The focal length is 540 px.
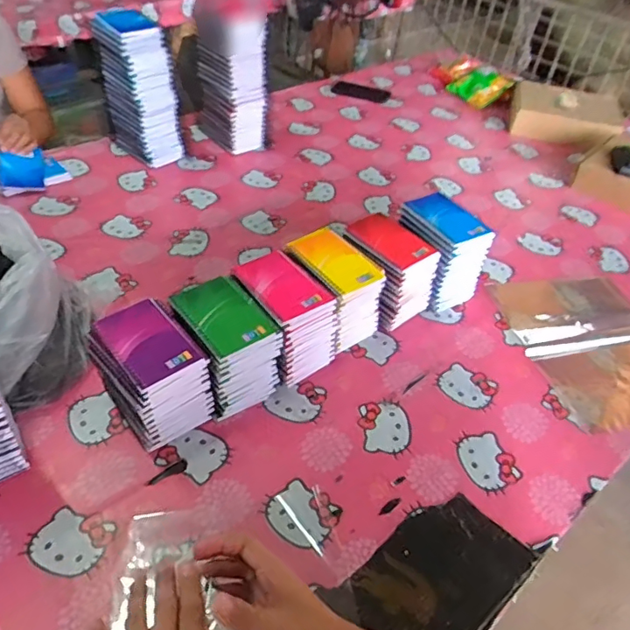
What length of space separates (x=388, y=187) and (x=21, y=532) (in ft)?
3.098

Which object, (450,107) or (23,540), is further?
(450,107)

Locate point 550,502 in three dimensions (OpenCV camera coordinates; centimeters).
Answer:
(30.5, 24.3, 70.3)

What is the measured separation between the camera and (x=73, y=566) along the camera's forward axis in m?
0.589

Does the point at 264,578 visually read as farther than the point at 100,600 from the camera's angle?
No

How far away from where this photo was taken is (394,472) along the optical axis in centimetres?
70.6

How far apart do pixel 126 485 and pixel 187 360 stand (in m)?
0.175

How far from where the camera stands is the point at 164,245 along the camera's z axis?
1.008 m

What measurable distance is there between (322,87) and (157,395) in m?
1.275

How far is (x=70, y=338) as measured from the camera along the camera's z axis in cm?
78.0

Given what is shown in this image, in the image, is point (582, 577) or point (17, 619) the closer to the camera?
point (17, 619)

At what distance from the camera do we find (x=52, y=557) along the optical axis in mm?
594

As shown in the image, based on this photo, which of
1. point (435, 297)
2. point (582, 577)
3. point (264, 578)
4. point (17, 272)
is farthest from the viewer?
point (582, 577)

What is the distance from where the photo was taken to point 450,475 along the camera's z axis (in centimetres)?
70.6

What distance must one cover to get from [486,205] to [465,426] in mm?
692

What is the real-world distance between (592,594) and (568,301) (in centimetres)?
131.8

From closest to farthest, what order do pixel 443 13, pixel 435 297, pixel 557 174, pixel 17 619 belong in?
pixel 17 619 → pixel 435 297 → pixel 557 174 → pixel 443 13

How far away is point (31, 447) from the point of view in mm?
689

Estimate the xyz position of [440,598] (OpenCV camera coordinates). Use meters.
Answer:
(0.139, 0.313, 0.601)

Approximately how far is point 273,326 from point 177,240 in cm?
41.9

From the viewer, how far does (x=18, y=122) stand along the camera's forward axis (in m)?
1.142

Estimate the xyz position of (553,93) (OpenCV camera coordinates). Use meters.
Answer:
(0.719, -0.669, 1.641)

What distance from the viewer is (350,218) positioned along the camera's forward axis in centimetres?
113.2
